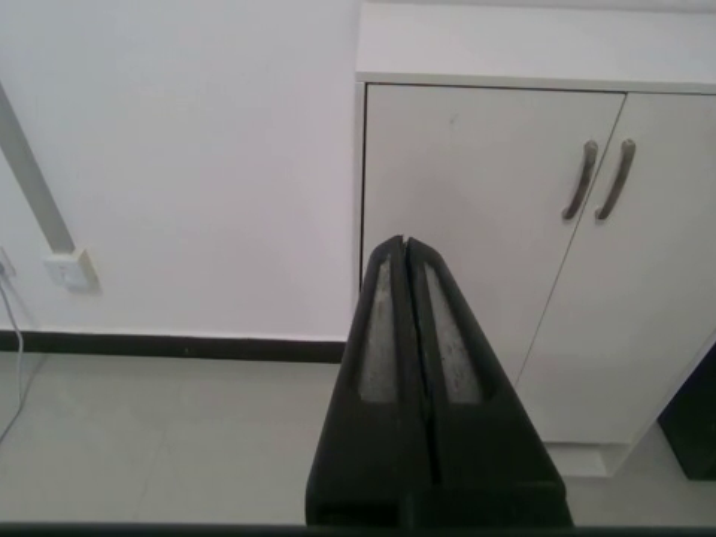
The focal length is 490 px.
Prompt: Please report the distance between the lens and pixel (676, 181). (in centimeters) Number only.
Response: 50.4

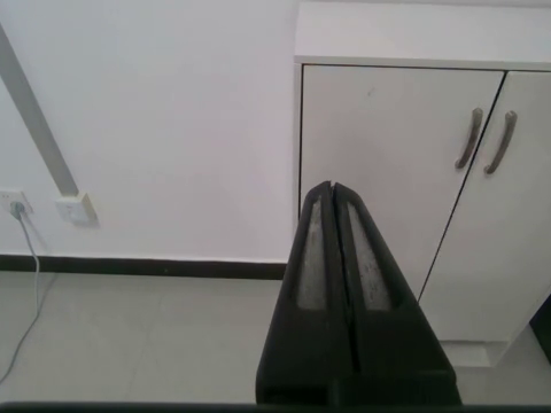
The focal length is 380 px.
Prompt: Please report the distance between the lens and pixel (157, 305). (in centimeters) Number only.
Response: 107.3

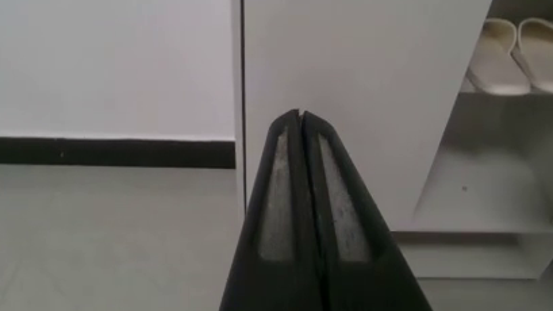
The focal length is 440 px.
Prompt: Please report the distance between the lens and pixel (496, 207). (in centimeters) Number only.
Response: 70.7

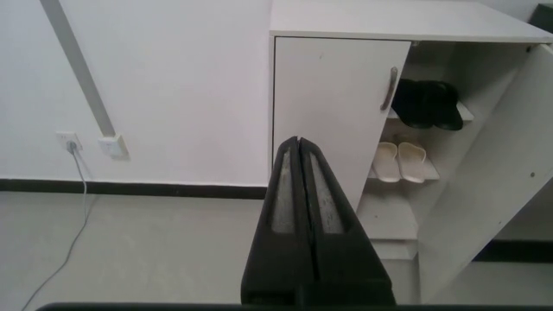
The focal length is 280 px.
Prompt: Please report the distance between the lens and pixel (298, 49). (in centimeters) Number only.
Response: 49.6

